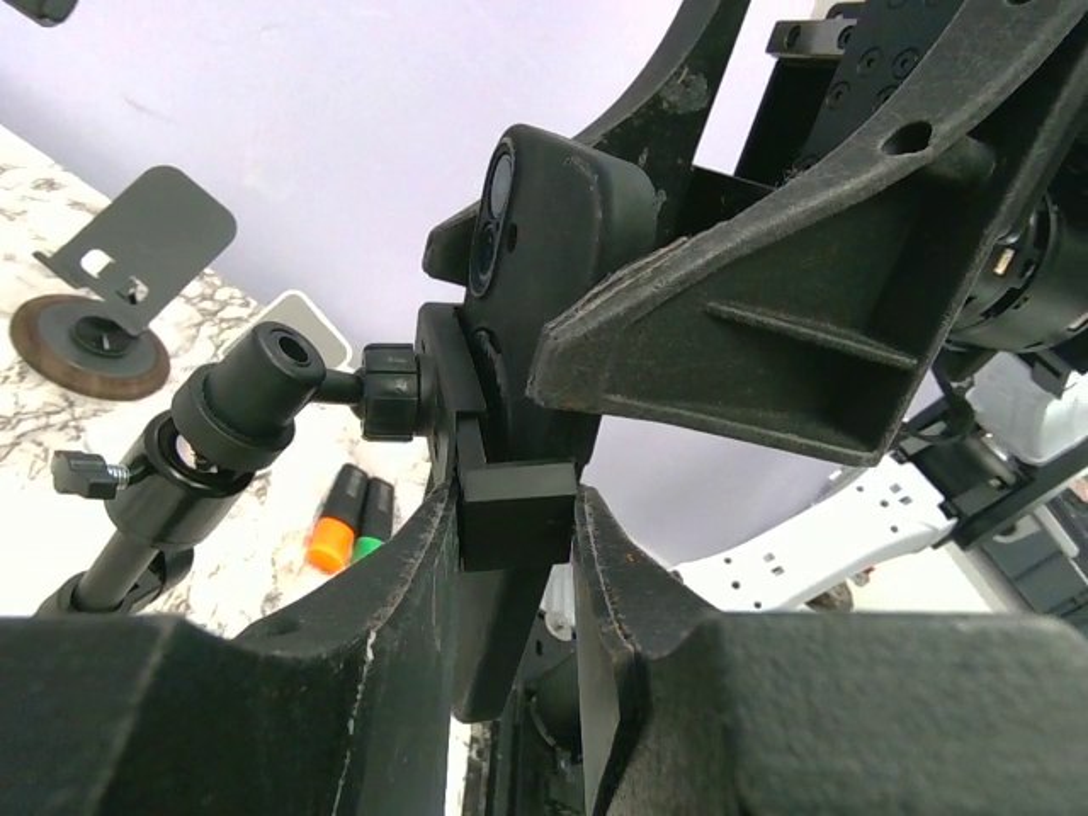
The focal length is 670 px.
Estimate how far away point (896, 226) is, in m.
0.136
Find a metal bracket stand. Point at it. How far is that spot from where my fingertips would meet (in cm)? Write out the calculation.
Where the fingertips would meet: at (519, 501), depth: about 14.9 cm
Metal bracket stand: at (160, 233), depth: about 41.9 cm
Ahead = object depth - fingertip depth = 41.9 - 14.9 = 27.0 cm
Right of the fingertips: about -24.0 cm
Down from the fingertips: about -13.5 cm
Straight-line distance = sqrt(ahead^2 + right^2 + down^2) = sqrt(27.0^2 + (-24.0)^2 + (-13.5)^2) = 38.6 cm
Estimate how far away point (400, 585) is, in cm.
8.9
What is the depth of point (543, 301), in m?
0.141
